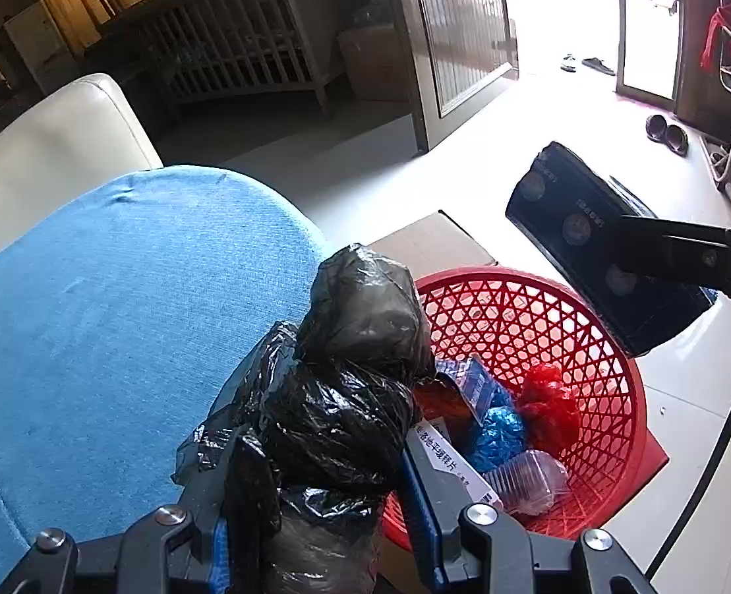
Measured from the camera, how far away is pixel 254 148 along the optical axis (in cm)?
176.6

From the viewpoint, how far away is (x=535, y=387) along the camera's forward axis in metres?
0.334

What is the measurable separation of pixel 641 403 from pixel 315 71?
6.047 feet

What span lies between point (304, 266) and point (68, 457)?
0.811 feet

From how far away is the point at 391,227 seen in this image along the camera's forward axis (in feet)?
4.044

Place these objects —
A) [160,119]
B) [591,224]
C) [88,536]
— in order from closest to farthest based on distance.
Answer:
1. [591,224]
2. [88,536]
3. [160,119]

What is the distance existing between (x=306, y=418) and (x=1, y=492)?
0.359 m

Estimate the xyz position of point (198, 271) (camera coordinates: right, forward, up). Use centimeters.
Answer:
(-14.7, 33.7, 2.4)

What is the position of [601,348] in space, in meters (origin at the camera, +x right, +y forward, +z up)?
(0.193, 0.288, -0.037)

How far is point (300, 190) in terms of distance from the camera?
1456mm

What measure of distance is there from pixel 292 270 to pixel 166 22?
7.347ft

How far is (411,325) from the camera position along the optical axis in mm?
108

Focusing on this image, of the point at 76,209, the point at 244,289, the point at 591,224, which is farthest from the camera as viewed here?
the point at 76,209

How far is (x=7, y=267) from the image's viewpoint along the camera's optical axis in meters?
0.478

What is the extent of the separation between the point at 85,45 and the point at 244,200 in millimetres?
4267

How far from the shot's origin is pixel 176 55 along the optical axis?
1834 millimetres

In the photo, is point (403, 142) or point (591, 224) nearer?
point (591, 224)

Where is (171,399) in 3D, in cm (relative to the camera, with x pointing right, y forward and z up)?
(-13.5, 25.4, -7.1)

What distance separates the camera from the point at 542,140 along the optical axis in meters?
1.442

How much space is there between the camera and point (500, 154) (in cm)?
140.5

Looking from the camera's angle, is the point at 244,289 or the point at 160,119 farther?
the point at 160,119

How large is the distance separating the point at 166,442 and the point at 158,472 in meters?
0.021

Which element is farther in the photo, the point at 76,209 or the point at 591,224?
the point at 76,209
